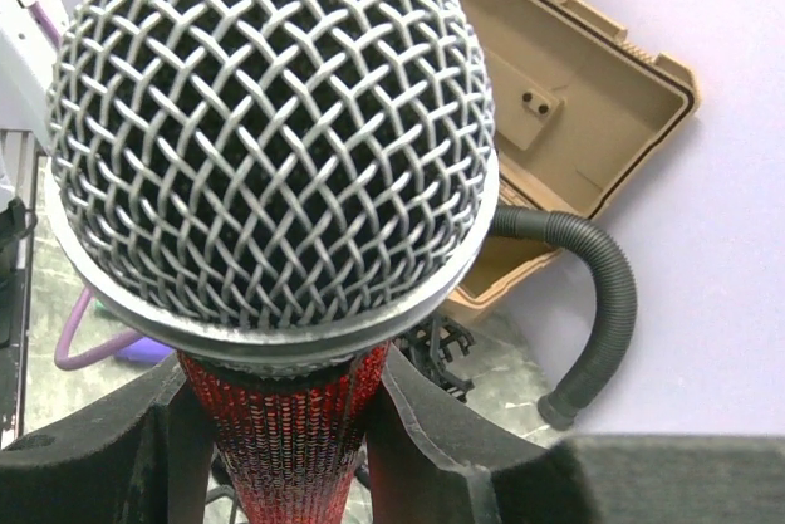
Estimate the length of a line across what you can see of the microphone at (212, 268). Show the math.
Real span ≈ 5.1 cm
Opposite edges: (75, 268), (467, 268)
Span in pixels = 467 - 75 = 392 px
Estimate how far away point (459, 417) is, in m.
0.09
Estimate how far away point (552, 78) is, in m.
0.73
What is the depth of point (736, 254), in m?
0.59
